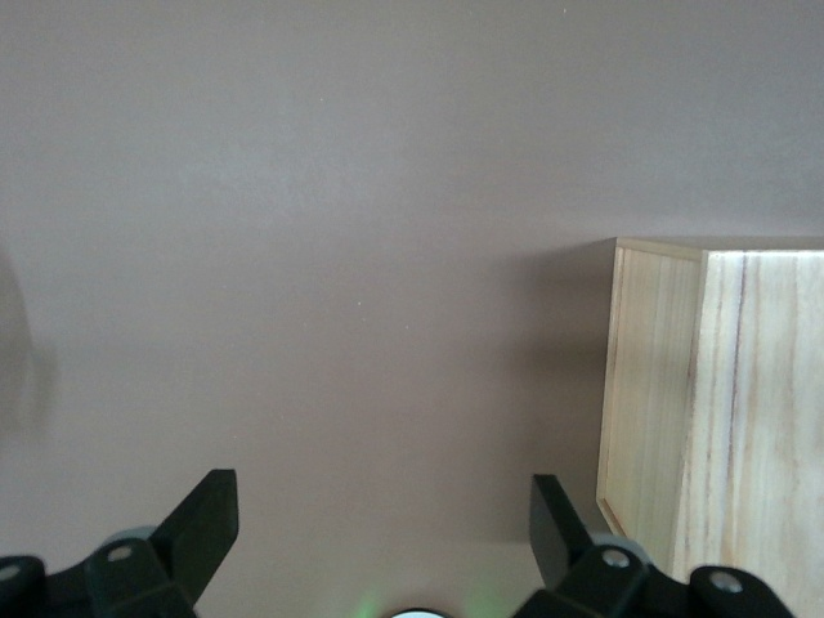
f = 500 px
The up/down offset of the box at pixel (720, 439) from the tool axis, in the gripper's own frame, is 0.062 m down.
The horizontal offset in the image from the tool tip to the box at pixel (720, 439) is 0.260 m to the right.
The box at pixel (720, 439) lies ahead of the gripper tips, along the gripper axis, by 0.239 m.
